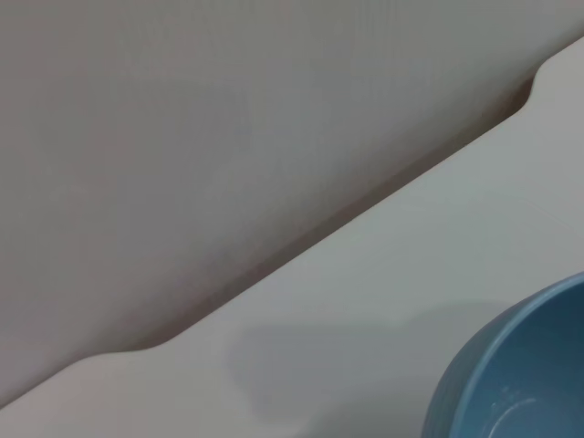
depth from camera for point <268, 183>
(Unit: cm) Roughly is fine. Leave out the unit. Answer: 36
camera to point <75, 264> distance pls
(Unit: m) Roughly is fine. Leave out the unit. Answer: 0.31
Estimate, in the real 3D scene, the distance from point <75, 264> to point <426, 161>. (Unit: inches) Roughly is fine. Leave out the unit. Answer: 11
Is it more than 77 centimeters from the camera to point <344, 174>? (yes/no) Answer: No
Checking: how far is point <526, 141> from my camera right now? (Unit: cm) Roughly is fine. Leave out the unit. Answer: 40
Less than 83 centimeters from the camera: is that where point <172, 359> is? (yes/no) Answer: Yes
